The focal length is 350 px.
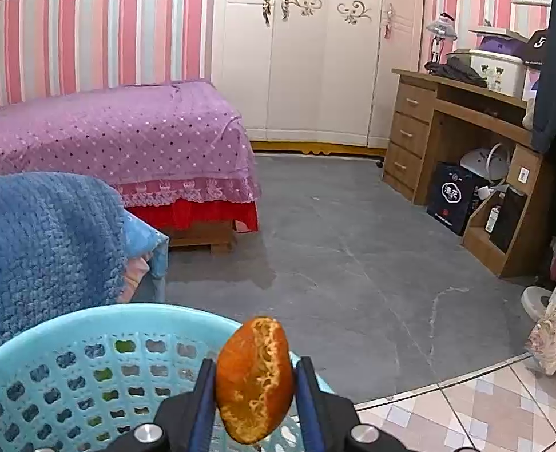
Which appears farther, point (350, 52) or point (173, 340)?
point (350, 52)

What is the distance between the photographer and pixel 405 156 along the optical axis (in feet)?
6.364

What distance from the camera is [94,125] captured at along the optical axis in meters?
0.921

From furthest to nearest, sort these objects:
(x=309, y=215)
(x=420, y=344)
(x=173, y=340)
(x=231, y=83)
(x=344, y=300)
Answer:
1. (x=231, y=83)
2. (x=309, y=215)
3. (x=344, y=300)
4. (x=420, y=344)
5. (x=173, y=340)

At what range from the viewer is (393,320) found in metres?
0.988

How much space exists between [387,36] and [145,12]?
1.853 metres

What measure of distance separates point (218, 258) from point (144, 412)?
970 millimetres

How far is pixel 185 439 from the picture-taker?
6.9 centimetres

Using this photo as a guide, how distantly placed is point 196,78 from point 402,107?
165.8cm

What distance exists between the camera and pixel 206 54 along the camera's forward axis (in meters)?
2.613

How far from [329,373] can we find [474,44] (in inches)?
84.80

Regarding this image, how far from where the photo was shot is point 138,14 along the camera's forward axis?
7.563 ft

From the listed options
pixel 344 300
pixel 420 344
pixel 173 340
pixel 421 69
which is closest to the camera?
pixel 173 340

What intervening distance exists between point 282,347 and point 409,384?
0.814 metres

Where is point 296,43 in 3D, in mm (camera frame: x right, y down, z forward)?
(142, -1253, 2177)

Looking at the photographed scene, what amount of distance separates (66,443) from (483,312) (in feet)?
4.056

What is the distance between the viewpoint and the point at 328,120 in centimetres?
248.1

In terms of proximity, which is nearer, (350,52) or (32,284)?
(32,284)

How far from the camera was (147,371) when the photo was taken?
23.3 cm

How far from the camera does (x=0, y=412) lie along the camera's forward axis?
0.152 metres

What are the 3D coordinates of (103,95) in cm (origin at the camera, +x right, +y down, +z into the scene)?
(-94.1, -75.9, 169.8)

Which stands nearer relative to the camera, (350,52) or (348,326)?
(348,326)

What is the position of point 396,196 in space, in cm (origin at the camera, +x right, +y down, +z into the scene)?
(67.9, -18.2, 195.6)
